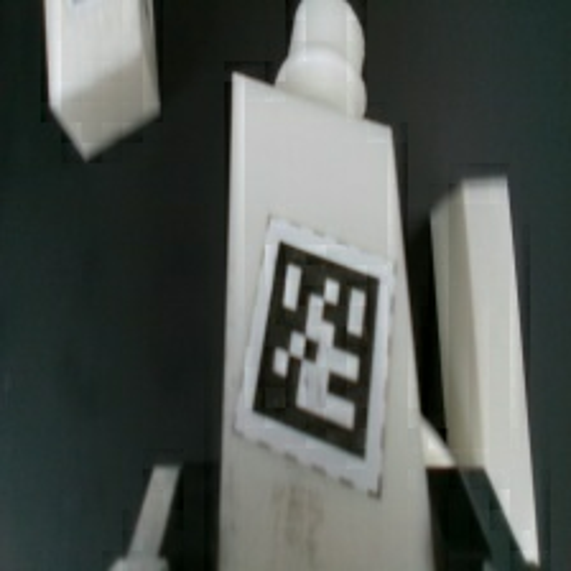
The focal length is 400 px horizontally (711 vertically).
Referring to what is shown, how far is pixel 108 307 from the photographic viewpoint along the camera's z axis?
17.3 cm

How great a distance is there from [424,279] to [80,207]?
0.515 feet

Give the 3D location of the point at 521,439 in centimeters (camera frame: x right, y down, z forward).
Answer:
(9.1, 3.5, 15.8)

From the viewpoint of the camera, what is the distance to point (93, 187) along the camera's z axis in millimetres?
178

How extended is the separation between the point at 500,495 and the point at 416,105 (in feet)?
0.35

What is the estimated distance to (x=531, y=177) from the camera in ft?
0.67

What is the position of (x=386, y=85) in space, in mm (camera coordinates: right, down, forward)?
(48, -54, 199)

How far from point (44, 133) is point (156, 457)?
0.310ft

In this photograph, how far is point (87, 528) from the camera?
0.538 ft

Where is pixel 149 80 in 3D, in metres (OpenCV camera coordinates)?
(-0.057, -0.046, 0.164)

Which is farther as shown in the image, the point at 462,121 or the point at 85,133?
the point at 462,121

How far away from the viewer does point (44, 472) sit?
0.16 m

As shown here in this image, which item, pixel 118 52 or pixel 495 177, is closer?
pixel 118 52

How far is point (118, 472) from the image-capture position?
16.7 centimetres

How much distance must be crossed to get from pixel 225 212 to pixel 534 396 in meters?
0.15

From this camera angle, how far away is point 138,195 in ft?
0.59

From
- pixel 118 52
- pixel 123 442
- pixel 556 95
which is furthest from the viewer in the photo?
pixel 556 95

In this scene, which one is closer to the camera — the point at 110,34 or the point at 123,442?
the point at 110,34

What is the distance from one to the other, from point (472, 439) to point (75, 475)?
0.532ft

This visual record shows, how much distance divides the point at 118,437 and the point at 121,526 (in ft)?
0.07

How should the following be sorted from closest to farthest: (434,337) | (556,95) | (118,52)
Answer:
(118,52) → (434,337) → (556,95)

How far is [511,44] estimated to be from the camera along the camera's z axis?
21.1cm

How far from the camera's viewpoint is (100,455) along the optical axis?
167 millimetres
